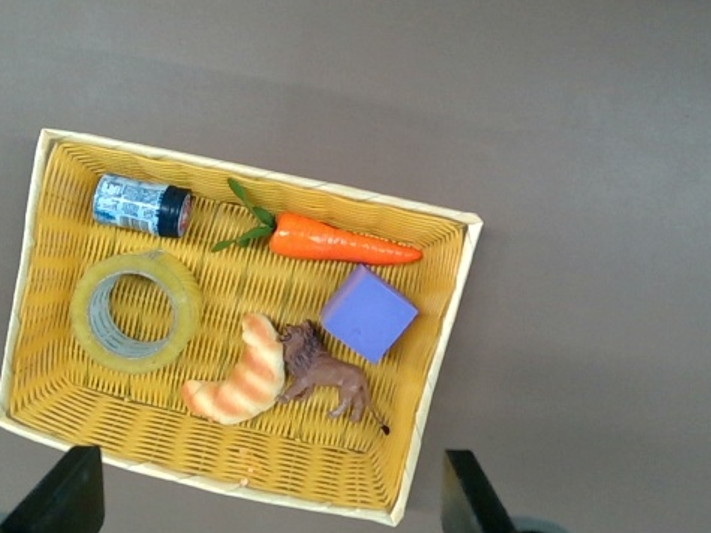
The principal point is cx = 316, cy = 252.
How many centimeters is the croissant from the camera along each axis? The axes are x right, y down, z forward; give signed x, y, z.
Answer: (-7.5, 11.8, 54.9)
Tell me where the jar is, measured from the fingertips: x, y, z in centimeters, camera axes x right, y down, z forward.
Answer: (-14.6, -10.1, 35.0)
Express the tape's location in a fingertip-centered frame whose axes match the camera (x right, y down, z forward). Units: centimeters.
Answer: (-17.1, -0.2, 41.3)
